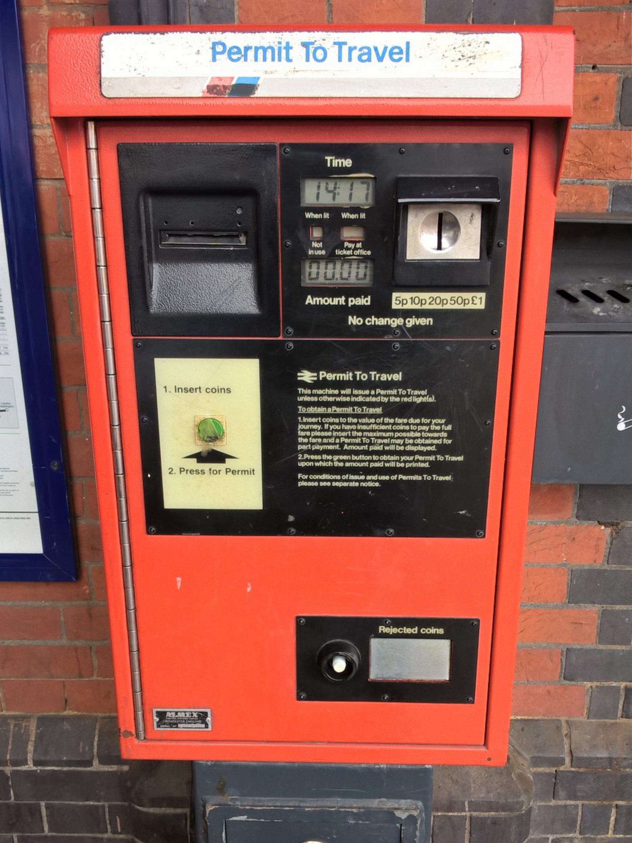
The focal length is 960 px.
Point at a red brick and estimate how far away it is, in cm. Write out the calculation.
Location: (564, 544)
Opposite edges: (527, 544), (605, 543)
Size in pixels = √((605 − 527)² + (544 − 543)²) = 78 px
Actual size ≈ 14.2 cm
Depth = focal length × actual size ÷ size in pixels = 960 × 14.2 ÷ 78 = 174.8 cm
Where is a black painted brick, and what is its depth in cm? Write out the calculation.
Location: (68, 785)
Opposite edges: (12, 784), (124, 786)
Size in pixels = √((124 − 12)² + (786 − 784)²) = 112 px
Actual size ≈ 21.5 cm
Depth = focal length × actual size ÷ size in pixels = 960 × 21.5 ÷ 112 = 184.3 cm
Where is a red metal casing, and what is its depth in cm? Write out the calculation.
Location: (312, 568)
Opposite edges: (251, 27), (301, 760)
Size in pixels = √((301 − 251)² + (760 − 27)²) = 735 px
Actual size ≈ 100.9 cm
Depth = focal length × actual size ÷ size in pixels = 960 × 100.9 ÷ 735 = 131.8 cm
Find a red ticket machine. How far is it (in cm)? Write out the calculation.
Location: (312, 376)
Opposite edges: (308, 32), (318, 760)
Size in pixels = √((318 − 308)² + (760 − 32)²) = 728 px
Actual size ≈ 94.6 cm
Depth = focal length × actual size ÷ size in pixels = 960 × 94.6 ÷ 728 = 124.7 cm
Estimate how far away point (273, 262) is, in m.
1.22
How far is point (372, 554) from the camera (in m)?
1.31
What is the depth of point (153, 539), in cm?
131.6
